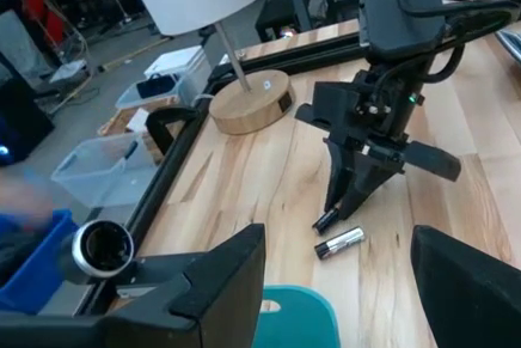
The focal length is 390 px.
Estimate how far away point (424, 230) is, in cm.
10.1
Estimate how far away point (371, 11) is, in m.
0.29
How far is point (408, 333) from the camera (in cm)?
29.9
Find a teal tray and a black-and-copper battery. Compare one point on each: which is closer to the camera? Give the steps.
Teal tray: at (296, 343), depth ≈ 29.5 cm
Black-and-copper battery: at (329, 248), depth ≈ 37.5 cm
Comparison: 29.5 < 37.5
Answer: teal tray
